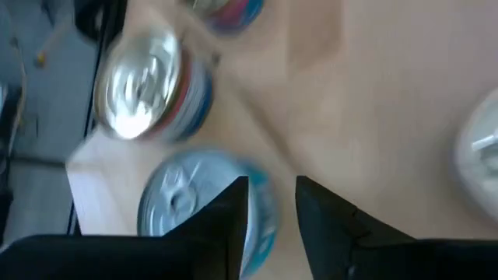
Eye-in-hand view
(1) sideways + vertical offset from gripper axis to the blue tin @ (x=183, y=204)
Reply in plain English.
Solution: Shift 51 mm to the left and 31 mm down.
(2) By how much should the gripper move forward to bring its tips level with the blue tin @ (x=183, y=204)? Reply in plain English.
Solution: 32 mm forward.
